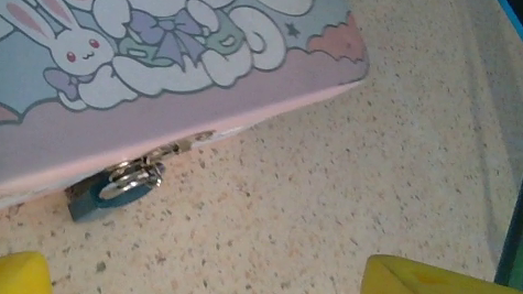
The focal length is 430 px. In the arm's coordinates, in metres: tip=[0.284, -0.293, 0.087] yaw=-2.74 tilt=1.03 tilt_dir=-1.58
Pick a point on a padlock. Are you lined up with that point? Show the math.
Padlock: at (111, 189)
Where the gripper would land if lowered vertically: (89, 290)
Gap right in the image ≈ -0.009 m (as if seen from straight overhead; perspective puts the point's pixel right of the landing spot)
Gap up in the image ≈ 0.027 m
Image right, in the arm's axes = (cos(yaw), sin(yaw)) = (cos(-2.74), sin(-2.74)) = (-0.920, -0.391)
Image up, in the arm's axes = (-sin(yaw), cos(yaw)) = (0.391, -0.920)
Move = gap right * image right + gap up * image up = -0.009 * (-0.920, -0.391) + 0.027 * (0.391, -0.920) = (0.019, -0.021) m
Goal = tip + move = (0.284, -0.293) + (0.019, -0.021) = (0.303, -0.314) m
Distance to move = sqrt(0.019^2 + (-0.021)^2) = 0.028 m
Lined up (within 0.02 m)? 0.028 >= 0.02, so no
